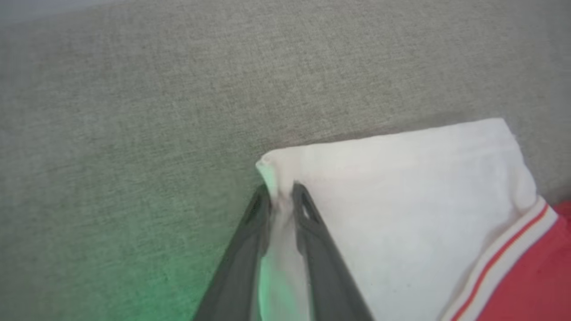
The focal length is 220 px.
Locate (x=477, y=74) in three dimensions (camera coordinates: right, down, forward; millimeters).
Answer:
(130, -54, 143)

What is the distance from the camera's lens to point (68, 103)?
9.5 cm

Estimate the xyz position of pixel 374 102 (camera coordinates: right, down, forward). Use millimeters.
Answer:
(50, -28, 122)

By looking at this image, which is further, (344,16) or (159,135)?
(344,16)

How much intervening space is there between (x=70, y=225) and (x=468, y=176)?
197 millimetres

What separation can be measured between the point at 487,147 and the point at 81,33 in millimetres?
231

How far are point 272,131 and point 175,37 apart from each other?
0.069 m

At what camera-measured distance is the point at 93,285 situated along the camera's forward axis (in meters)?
0.085

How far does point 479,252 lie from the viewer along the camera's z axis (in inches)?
4.32

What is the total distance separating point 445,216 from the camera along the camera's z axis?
0.365ft

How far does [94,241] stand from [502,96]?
248 millimetres

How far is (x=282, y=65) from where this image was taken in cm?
11.6

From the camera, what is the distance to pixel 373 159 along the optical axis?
112mm

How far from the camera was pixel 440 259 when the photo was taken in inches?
4.17

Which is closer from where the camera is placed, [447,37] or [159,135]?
[159,135]

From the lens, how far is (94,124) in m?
0.095

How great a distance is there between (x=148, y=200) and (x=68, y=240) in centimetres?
3.5

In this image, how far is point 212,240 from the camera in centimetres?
9.6

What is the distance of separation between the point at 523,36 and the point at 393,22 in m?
0.128

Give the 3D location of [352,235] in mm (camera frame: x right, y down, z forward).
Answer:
(32, 39, 103)
